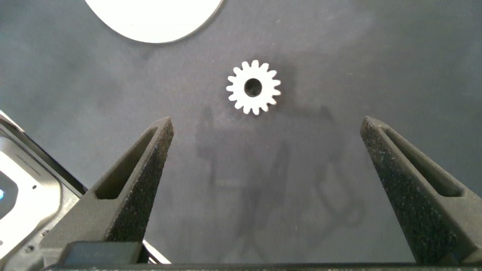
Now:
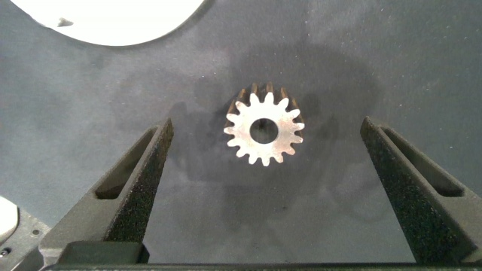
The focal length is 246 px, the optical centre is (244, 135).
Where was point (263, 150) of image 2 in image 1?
[255, 101]
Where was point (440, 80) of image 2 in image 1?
[373, 53]
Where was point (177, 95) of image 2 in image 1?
[196, 75]
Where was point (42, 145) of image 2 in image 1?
[99, 119]
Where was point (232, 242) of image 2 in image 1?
[237, 199]
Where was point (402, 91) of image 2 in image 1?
[349, 62]
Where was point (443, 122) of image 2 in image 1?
[383, 84]
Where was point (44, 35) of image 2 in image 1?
[114, 39]
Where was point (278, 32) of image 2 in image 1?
[261, 28]
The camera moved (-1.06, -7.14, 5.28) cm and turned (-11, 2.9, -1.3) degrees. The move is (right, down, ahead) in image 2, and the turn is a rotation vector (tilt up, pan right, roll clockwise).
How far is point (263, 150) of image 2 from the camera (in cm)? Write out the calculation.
In image 1: (255, 101)
Lens distortion: small
Without the rotation = (255, 101) rotated by (11, -2.9, 1.3) degrees = (244, 51)
Parallax in y = 51 - 150 = -99 px
Pixels from centre = 51 - 135 = -84 px
Depth = (focal length × move down - pixels from centre × move ahead) / parallax = (246 × (-7.14) - (-84) × 5.28) / (-99) = (-1756.44 - (-443.52)) / (-99) = -1312.92 / (-99) = 13.3 cm
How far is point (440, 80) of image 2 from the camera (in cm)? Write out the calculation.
In image 1: (373, 53)
Lens distortion: small
Without the rotation = (373, 53) rotated by (11, -2.9, 1.3) degrees = (370, 2)
Parallax in y = 2 - 80 = -78 px
Pixels from centre = 2 - 135 = -133 px
Depth = (focal length × move down - pixels from centre × move ahead) / parallax = (246 × (-7.14) - (-133) × 5.28) / (-78) = (-1756.44 - (-702.24)) / (-78) = -1054.2 / (-78) = 13.5 cm
